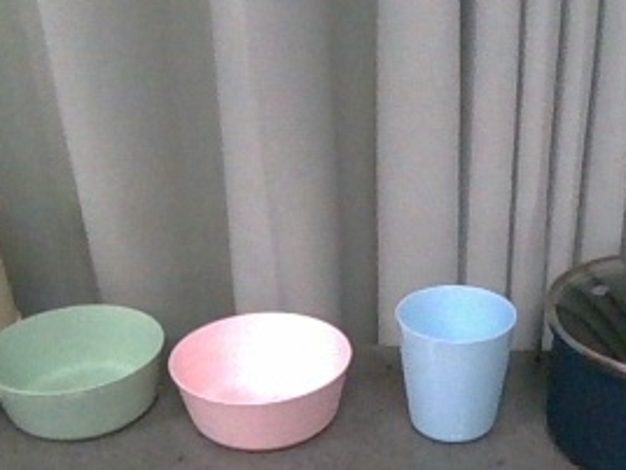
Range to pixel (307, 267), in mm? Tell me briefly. I'd estimate 693 millimeters.
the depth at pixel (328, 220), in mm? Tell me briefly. That's 690 millimeters.
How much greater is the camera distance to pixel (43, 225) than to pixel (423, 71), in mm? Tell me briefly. Roughly 142 millimeters farther from the camera.
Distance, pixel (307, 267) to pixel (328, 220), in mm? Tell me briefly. Close to 38 millimeters.
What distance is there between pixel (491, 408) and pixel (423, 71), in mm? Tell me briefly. My estimate is 220 millimeters.
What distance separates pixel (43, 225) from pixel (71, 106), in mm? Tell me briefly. I'd say 128 millimeters.
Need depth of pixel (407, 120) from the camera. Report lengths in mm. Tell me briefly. The camera is 631 millimeters from pixel (407, 120).
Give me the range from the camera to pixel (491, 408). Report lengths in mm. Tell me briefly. Somewhere near 586 millimeters.
